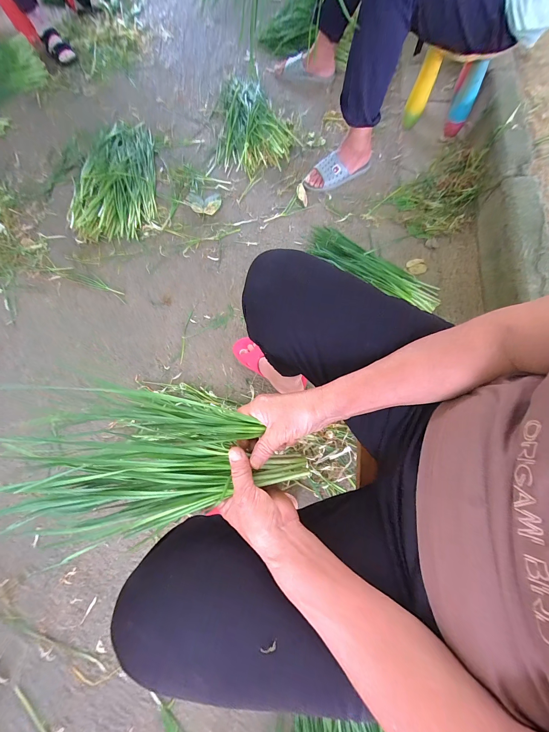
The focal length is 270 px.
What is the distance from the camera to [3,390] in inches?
32.06

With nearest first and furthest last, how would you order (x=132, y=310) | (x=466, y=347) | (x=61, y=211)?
(x=466, y=347) < (x=132, y=310) < (x=61, y=211)

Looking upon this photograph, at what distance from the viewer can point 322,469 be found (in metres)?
0.701

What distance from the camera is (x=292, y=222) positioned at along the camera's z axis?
0.938m

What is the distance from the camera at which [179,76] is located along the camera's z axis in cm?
107.2

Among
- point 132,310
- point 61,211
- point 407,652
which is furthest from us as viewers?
point 61,211

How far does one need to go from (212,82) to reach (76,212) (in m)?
0.701

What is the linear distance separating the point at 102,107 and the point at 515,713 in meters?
1.769

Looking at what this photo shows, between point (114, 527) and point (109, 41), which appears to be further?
point (109, 41)

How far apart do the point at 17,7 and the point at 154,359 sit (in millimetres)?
1504

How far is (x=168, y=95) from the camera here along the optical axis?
1.053 meters

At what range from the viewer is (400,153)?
0.889 meters

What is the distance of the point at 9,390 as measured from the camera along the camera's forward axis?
2.674 feet

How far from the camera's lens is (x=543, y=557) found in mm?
173

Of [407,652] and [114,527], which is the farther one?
[114,527]

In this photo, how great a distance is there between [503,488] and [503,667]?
129 millimetres

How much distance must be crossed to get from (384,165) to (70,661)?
1.571 metres

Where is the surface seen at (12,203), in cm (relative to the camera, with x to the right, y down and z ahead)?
(-92.7, -57.5, 97.0)

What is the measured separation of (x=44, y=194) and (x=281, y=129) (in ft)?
2.851

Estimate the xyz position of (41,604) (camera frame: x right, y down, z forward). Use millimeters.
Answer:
(-551, 565, 650)

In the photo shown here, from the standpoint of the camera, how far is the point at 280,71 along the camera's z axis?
94.8cm

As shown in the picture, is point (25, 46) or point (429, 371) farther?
point (25, 46)

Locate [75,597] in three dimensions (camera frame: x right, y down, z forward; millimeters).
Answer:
(-477, 554, 657)
